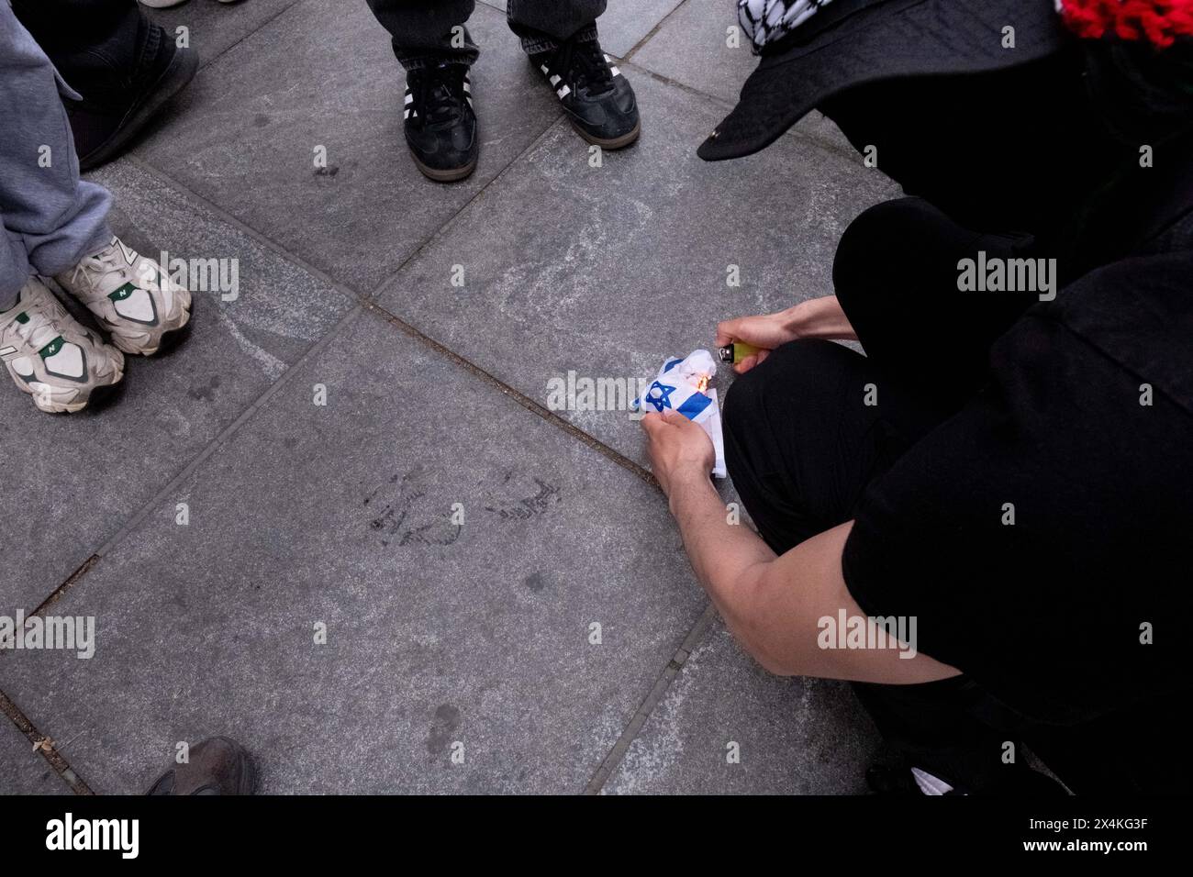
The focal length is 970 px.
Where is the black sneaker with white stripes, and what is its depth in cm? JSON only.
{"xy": [440, 122], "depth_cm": 170.2}
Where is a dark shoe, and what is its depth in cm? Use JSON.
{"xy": [129, 102], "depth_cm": 176.2}
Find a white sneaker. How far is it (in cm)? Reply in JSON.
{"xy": [129, 297], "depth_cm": 146.5}
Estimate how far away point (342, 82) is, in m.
1.888
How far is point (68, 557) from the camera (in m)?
1.344
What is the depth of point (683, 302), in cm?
155.3
